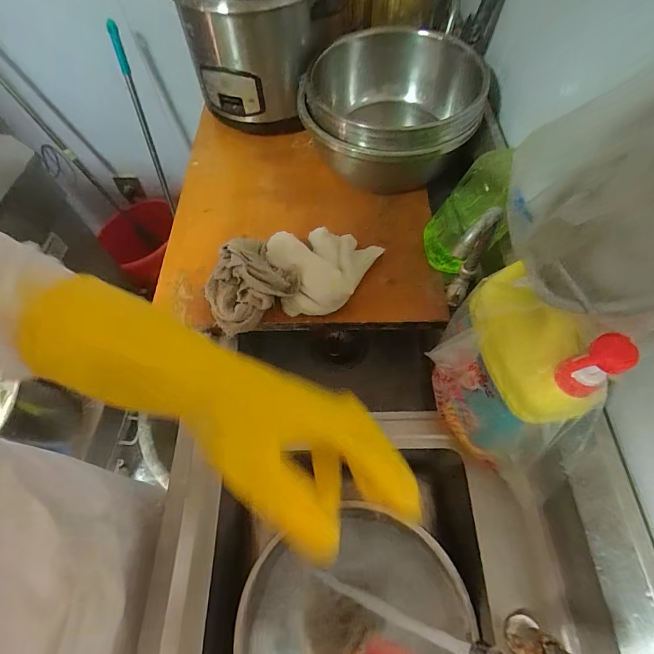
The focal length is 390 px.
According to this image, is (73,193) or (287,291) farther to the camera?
(73,193)

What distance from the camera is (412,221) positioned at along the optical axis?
66.8cm

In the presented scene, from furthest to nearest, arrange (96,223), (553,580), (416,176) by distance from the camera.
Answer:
(96,223) → (416,176) → (553,580)

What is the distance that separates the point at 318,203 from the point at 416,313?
319mm

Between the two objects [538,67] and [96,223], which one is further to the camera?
[96,223]

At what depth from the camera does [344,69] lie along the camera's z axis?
30.45 inches

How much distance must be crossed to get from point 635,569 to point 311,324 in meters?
0.438

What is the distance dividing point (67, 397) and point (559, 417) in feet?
3.623

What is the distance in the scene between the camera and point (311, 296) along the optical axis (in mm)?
556

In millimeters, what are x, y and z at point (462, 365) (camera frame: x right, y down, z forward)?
(131, 37, 379)

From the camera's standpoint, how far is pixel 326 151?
64.1cm

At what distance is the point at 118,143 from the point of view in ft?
4.049

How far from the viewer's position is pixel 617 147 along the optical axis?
1.032 feet

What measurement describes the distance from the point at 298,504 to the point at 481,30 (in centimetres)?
81.4

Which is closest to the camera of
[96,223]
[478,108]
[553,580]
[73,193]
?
[553,580]

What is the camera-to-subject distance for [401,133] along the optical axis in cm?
58.1

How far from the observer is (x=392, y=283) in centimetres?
61.3

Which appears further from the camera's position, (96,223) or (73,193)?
(96,223)

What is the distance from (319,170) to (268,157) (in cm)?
13.5

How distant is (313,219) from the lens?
788mm

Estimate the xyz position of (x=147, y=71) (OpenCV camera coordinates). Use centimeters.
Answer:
(-45.7, -65.0, 99.3)

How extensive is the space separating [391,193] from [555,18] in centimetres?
36.2

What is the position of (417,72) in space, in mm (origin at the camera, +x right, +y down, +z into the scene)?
(164, -463, 711)
